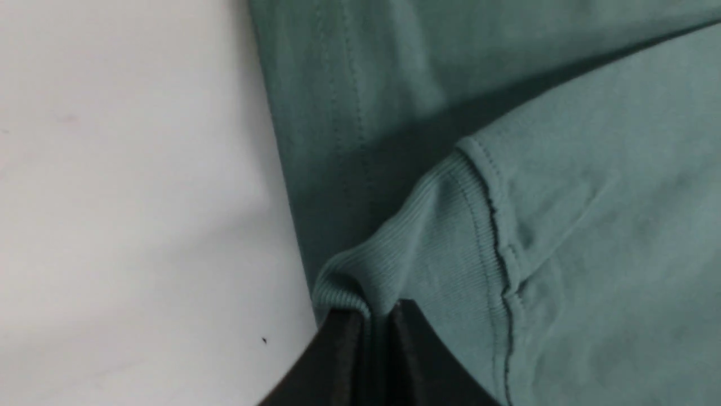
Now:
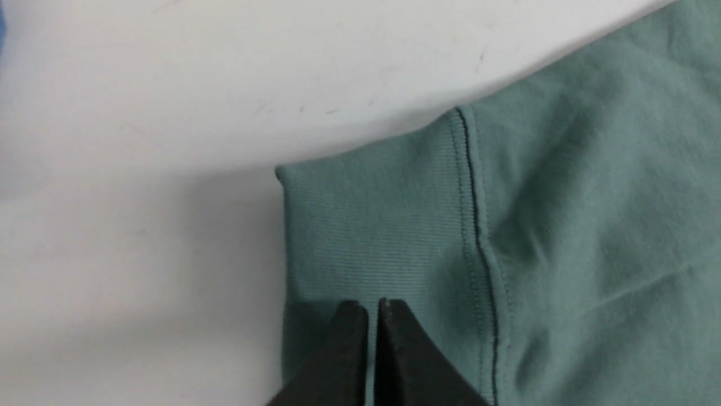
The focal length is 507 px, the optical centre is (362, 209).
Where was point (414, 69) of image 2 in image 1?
out of view
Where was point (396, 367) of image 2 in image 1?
on the gripper
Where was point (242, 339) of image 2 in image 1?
out of view
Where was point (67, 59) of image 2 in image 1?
out of view
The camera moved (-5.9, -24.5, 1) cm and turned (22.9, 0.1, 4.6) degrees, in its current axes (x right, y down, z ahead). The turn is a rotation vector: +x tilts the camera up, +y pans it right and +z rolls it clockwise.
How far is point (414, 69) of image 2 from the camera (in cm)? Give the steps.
Match in image 1: out of view, so can't triangulate
Estimated depth ≈ 17.7 cm
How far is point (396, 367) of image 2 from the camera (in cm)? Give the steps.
Match in image 1: it moves with the camera, so can't triangulate
Estimated depth ≈ 8.5 cm
